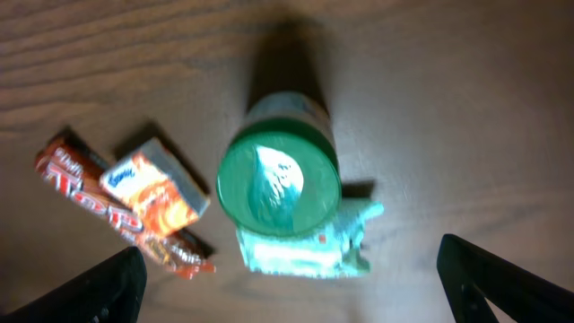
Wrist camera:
> Using a camera frame where z increases straight out from the lens, is the z value of the green packet @ 321,255 larger than that of the green lid?
yes
> Which of the green lid or the green packet @ 321,255 would a ball rolled straight from the camera at constant speed hit first, if aimed at each in turn?
the green lid
